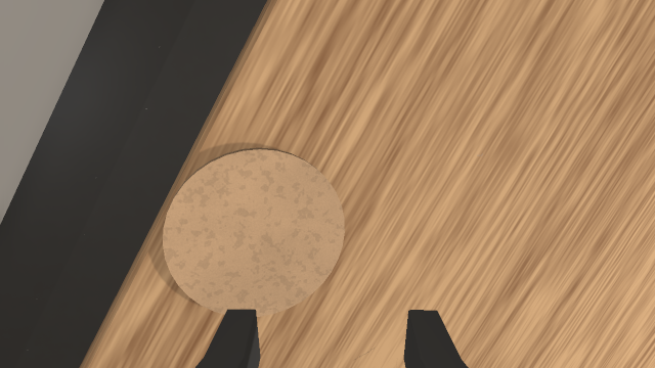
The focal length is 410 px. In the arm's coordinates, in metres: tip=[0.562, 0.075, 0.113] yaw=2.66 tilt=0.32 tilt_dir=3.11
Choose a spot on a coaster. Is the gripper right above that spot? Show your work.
Coaster: at (253, 231)
Going straight down, the gripper lands at: (285, 236)
Offset right in the image ≈ -0.016 m
Offset up in the image ≈ 0.004 m
Image right, in the arm's axes = (cos(yaw), sin(yaw)) = (cos(2.66), sin(2.66)) = (-0.886, 0.463)
Image up, in the arm's axes = (-sin(yaw), cos(yaw)) = (-0.463, -0.886)
Move = offset right · image right + offset up · image up = -0.016 · (-0.886, 0.463) + 0.004 · (-0.463, -0.886) = (0.012, -0.011) m
Goal = tip + move = (0.562, 0.075) + (0.012, -0.011) = (0.574, 0.064) m
Distance to move = √(0.012² + (-0.011)²) = 0.016 m
Lined up (within 0.02 m)? 0.016 < 0.02, so yes
